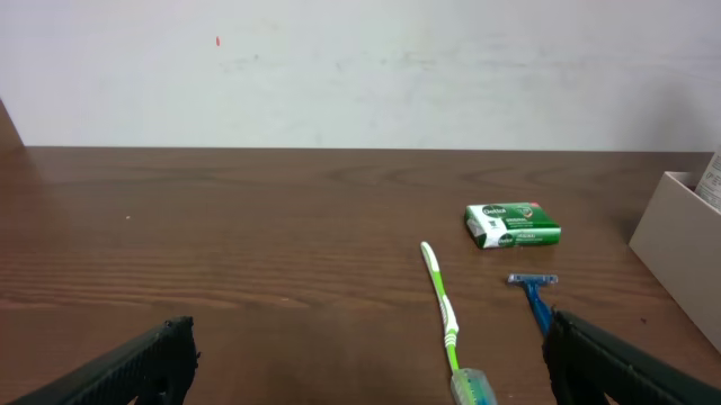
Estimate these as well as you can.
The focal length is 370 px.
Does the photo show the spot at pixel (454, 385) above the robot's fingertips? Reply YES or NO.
NO
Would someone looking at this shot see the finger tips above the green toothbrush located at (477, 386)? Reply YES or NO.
YES
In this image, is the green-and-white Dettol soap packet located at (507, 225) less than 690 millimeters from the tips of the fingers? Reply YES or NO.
YES
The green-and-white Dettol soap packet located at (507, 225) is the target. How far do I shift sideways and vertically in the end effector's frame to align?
151 millimeters right, 118 millimeters down
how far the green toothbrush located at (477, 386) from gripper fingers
Approximately 193 millimeters
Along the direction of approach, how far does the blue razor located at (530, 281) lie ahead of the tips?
Approximately 202 millimeters
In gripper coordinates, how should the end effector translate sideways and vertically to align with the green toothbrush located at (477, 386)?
78 millimeters right, 148 millimeters down
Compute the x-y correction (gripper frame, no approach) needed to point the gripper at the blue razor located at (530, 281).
155 millimeters right, 143 millimeters down
